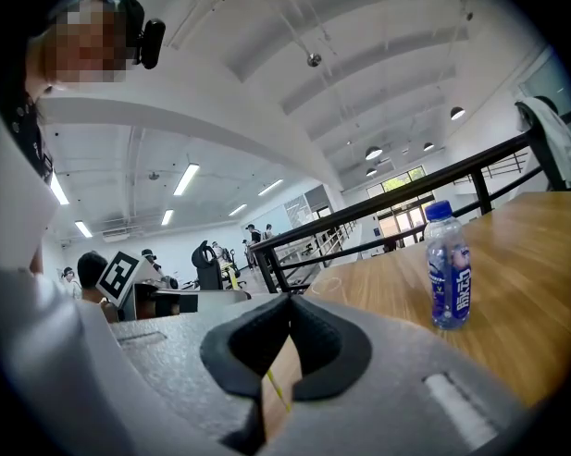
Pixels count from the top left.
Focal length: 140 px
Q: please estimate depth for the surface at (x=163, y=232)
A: ~16.2 ft
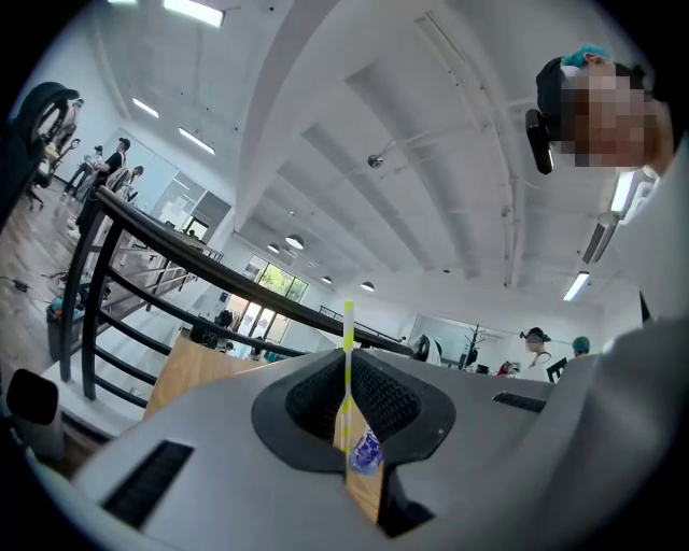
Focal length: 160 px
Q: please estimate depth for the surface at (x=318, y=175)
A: ~13.2 ft
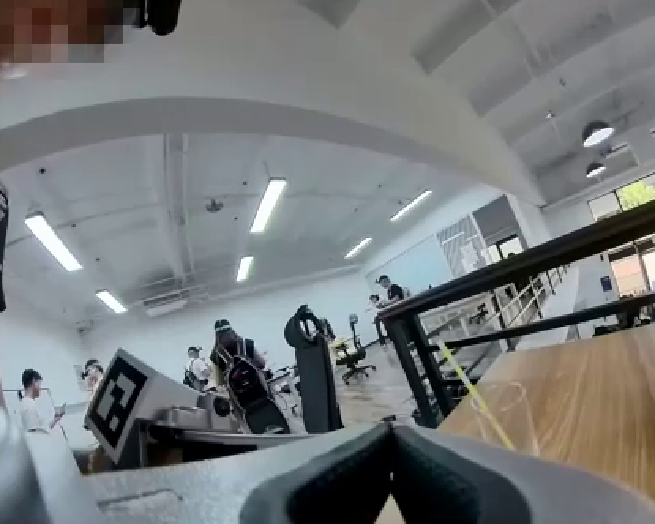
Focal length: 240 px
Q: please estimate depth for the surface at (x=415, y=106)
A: ~7.4 ft
